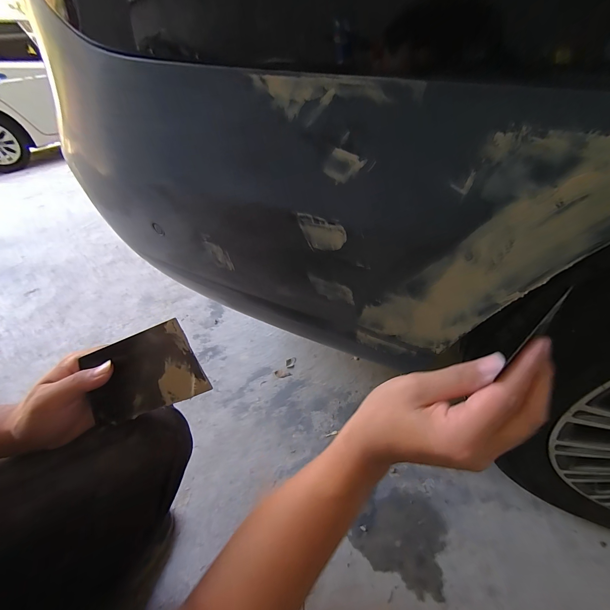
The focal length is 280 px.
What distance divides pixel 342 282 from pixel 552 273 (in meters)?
0.18

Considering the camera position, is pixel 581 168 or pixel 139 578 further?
pixel 139 578

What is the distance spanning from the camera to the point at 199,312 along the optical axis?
39.84 inches

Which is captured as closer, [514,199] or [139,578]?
[514,199]

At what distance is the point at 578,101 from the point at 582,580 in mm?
686

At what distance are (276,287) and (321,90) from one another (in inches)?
8.95

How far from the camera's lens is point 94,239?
154.0 cm

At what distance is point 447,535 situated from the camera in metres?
0.51

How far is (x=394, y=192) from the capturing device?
9.24 inches

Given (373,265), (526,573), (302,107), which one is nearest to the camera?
(302,107)

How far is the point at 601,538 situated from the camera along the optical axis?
1.577 feet

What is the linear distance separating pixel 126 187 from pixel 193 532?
62.6cm

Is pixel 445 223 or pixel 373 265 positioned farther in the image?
pixel 373 265

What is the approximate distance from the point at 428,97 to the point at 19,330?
145.2cm

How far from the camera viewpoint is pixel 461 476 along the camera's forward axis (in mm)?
565

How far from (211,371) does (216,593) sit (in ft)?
2.03

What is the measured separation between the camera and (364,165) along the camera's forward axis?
0.23 meters

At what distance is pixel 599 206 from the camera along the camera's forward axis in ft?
0.60

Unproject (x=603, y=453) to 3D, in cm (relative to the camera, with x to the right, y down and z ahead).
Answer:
(38.8, 19.3, 36.2)

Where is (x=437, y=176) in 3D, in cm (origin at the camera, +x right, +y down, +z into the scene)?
(10.2, -9.9, 21.4)

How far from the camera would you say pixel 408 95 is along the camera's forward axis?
0.630ft

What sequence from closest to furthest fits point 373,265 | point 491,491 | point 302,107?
point 302,107
point 373,265
point 491,491

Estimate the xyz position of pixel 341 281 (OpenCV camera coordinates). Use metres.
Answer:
(0.042, -0.026, 0.320)
